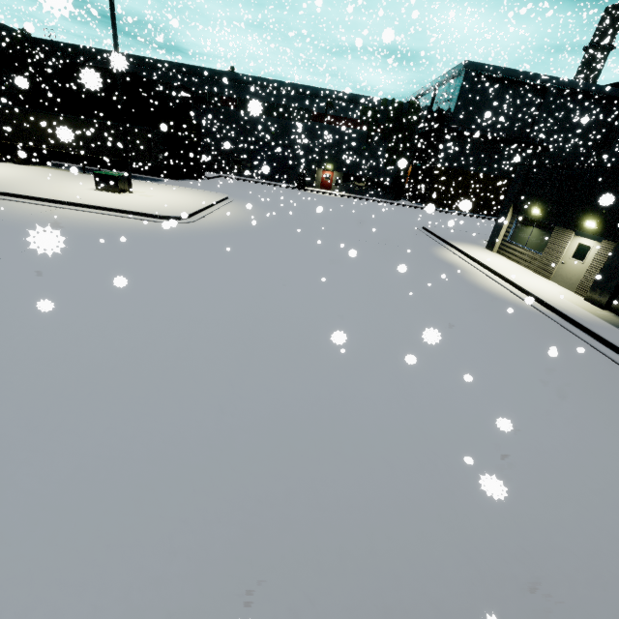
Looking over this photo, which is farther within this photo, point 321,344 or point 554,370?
point 554,370

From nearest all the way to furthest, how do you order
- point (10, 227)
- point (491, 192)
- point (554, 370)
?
point (554, 370) → point (10, 227) → point (491, 192)

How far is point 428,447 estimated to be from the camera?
487 cm

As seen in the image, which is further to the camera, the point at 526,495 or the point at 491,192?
the point at 491,192

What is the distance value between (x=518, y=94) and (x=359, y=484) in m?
48.8

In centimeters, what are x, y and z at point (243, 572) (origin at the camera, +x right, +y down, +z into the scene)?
(-66, 262, 309)

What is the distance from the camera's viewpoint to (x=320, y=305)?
29.7ft

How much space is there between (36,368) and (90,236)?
8.19 metres

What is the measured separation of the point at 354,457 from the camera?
448cm

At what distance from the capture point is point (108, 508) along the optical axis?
3.42 m

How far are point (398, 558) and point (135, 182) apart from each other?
27.2 m

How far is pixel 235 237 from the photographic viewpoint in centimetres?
1434

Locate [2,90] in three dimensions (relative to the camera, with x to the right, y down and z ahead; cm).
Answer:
(-3161, -2255, 3186)

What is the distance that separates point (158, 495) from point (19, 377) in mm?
3308

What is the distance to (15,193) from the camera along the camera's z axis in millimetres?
14547

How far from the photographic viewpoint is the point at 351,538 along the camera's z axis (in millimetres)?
3514

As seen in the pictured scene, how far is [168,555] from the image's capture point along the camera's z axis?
3.12 meters

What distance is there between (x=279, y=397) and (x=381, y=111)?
136ft

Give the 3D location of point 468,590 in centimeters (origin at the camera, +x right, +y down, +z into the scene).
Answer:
(166, 293, 322)

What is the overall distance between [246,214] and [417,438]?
17.8 m

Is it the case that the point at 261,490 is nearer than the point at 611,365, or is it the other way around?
the point at 261,490

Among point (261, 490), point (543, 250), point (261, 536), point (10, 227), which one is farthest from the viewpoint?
point (543, 250)

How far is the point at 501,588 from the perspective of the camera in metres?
3.29
